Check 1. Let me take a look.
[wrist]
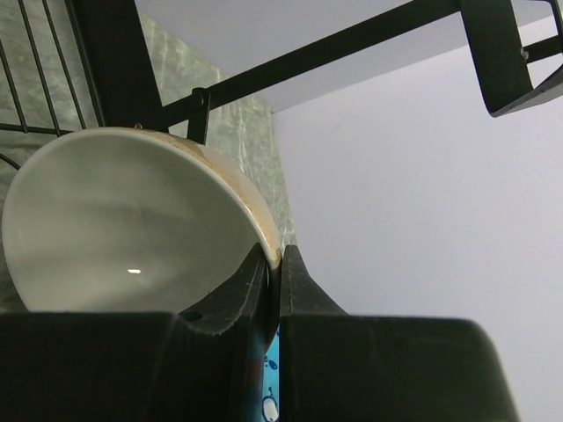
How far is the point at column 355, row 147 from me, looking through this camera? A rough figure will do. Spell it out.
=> Fifty-seven centimetres.
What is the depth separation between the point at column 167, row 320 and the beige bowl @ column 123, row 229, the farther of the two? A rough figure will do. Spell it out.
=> Thirteen centimetres.
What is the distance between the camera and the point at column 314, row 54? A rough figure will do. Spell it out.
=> Seventeen centimetres.
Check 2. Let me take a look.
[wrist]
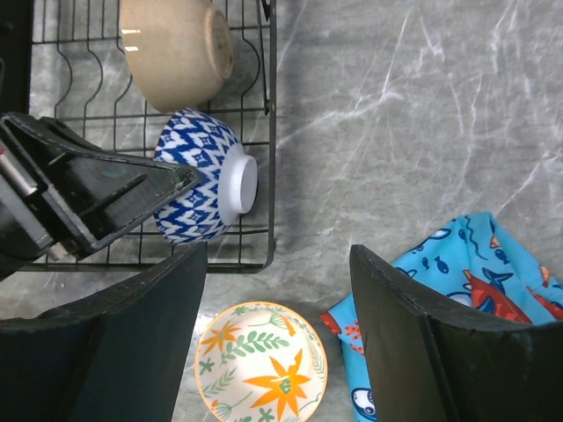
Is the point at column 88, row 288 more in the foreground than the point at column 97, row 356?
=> Nope.
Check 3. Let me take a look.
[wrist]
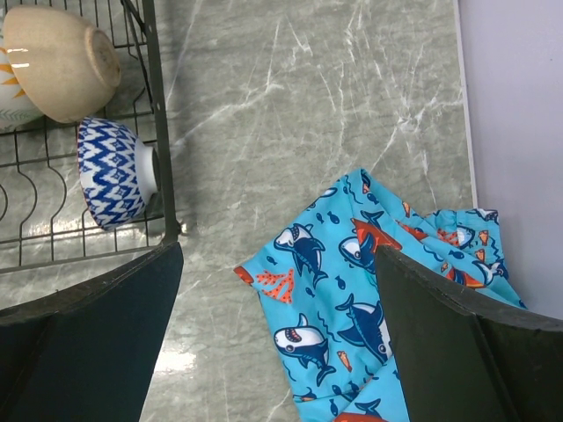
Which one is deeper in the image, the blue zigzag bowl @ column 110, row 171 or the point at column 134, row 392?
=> The blue zigzag bowl @ column 110, row 171.
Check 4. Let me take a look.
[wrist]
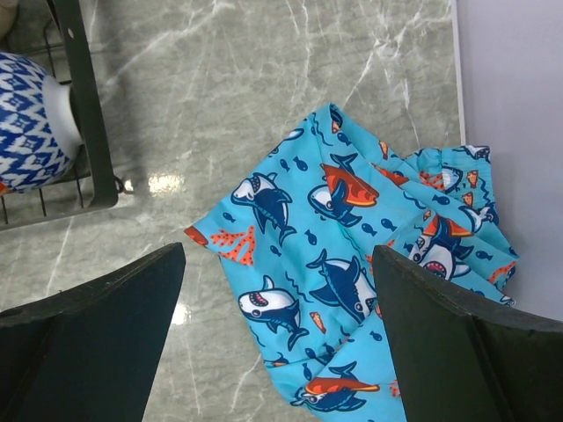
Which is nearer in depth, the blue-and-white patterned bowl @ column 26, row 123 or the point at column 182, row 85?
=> The blue-and-white patterned bowl @ column 26, row 123.
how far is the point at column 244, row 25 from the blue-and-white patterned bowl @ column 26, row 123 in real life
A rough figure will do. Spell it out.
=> Twenty-two centimetres.
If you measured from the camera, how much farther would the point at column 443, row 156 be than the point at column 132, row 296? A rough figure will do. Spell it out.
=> Twenty-two centimetres.
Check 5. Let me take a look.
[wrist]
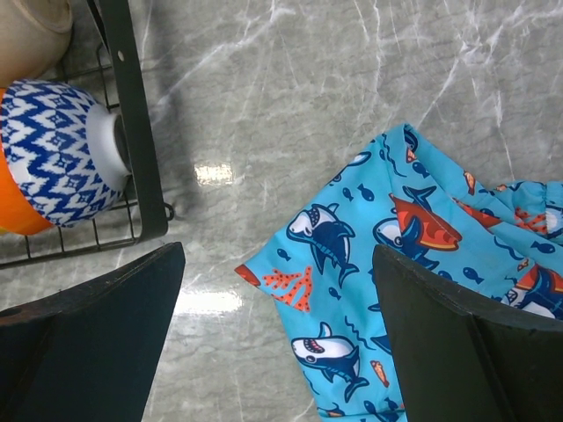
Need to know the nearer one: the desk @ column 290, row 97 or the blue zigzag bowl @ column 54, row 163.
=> The blue zigzag bowl.
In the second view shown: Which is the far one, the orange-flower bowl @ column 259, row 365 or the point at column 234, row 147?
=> The orange-flower bowl @ column 259, row 365.
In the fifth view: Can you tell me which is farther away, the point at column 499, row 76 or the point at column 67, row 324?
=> The point at column 499, row 76.
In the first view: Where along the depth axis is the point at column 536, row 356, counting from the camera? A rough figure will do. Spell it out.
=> Forty-eight centimetres.
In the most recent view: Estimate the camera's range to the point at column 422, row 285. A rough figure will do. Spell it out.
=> Ten centimetres.
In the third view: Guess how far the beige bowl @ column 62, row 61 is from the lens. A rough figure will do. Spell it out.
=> Thirty-three centimetres.
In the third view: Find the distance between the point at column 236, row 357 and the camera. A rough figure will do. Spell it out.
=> Forty centimetres.
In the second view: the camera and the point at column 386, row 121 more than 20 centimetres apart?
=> Yep.
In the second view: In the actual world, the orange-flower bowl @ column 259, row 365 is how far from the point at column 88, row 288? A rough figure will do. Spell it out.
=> Twenty-one centimetres.
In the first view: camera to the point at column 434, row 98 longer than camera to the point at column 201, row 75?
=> Yep.
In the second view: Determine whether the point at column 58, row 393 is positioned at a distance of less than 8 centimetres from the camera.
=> Yep.
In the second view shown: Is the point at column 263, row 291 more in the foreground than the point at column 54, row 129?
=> Nope.
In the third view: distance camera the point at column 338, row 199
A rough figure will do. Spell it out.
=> Forty-two centimetres.
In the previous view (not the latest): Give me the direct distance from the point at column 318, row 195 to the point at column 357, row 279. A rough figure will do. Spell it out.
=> Nine centimetres.
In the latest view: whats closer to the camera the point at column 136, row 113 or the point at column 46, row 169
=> The point at column 46, row 169.
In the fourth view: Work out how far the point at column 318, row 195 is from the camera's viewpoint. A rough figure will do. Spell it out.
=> Thirty-six centimetres.
